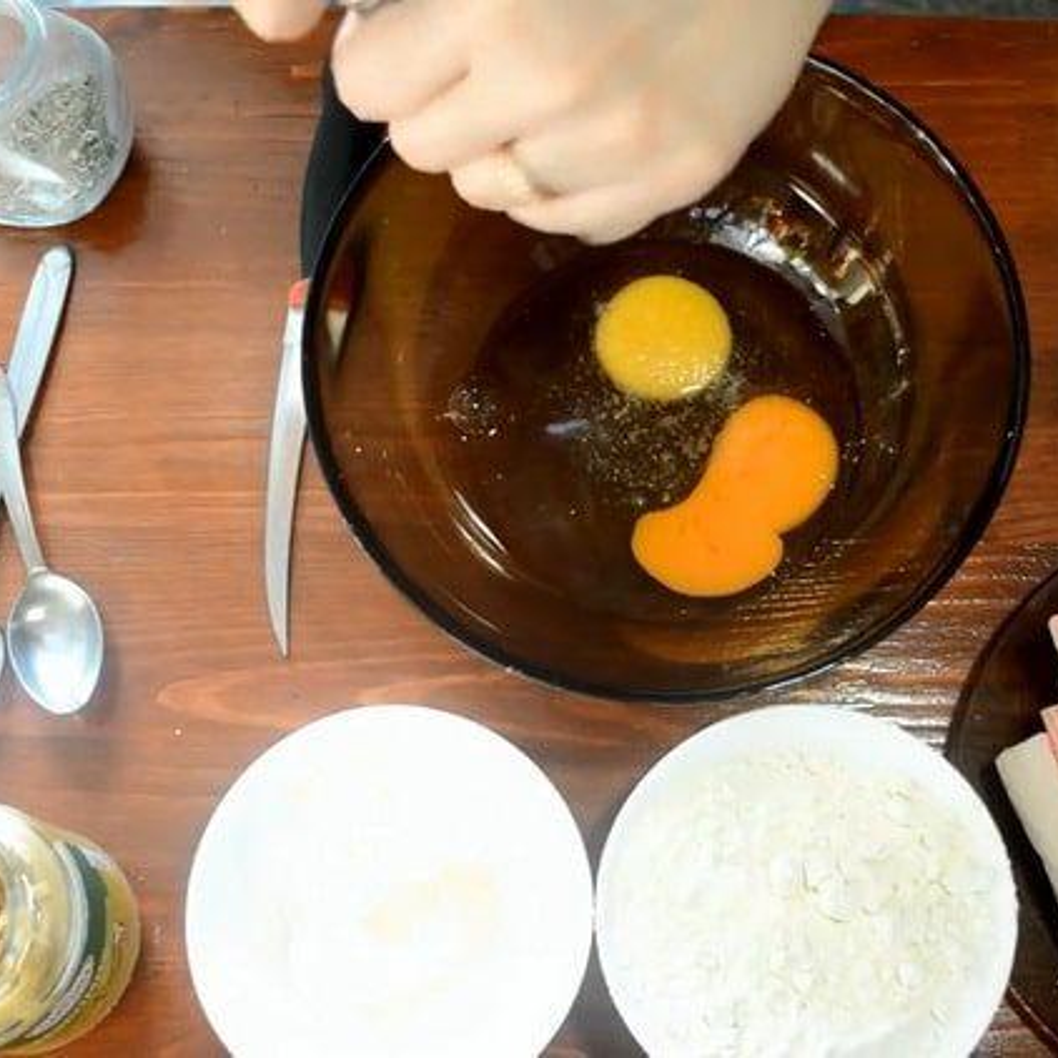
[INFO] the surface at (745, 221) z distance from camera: 79 centimetres.
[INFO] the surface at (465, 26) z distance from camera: 56 centimetres.
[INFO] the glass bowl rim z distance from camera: 70 centimetres.
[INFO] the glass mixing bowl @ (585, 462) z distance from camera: 77 centimetres.
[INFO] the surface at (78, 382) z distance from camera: 80 centimetres.
